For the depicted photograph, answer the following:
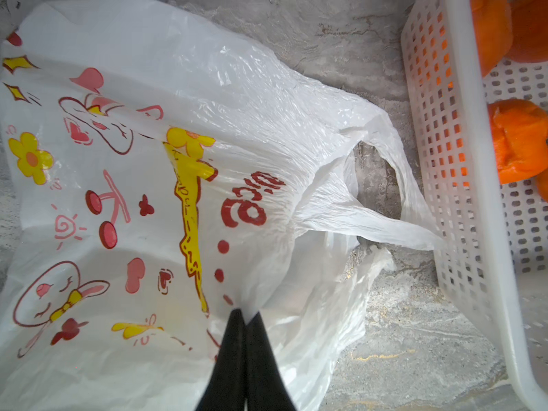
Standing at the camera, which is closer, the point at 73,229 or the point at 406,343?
the point at 73,229

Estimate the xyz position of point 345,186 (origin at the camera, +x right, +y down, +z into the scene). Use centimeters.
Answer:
(6.9, -1.8, 23.6)

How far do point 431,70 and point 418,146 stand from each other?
0.237 ft

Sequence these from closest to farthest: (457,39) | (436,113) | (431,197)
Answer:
(457,39), (436,113), (431,197)

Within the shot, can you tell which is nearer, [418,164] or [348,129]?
[348,129]

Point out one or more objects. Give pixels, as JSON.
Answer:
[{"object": "plastic bag", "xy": [137, 170]}]

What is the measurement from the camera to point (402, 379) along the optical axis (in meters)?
0.27

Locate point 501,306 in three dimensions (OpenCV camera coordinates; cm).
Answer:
(16.1, 6.7, 18.9)

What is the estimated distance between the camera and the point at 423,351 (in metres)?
0.27

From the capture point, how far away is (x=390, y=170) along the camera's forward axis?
10.47 inches

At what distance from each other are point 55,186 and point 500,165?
393 millimetres

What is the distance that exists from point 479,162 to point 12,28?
46.8 centimetres

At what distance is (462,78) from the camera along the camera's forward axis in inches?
7.25

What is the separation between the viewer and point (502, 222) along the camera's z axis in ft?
0.61

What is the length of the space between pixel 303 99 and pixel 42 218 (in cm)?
26.5

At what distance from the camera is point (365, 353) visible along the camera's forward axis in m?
0.27

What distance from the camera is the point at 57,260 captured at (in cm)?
17.9

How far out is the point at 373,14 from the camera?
262 mm
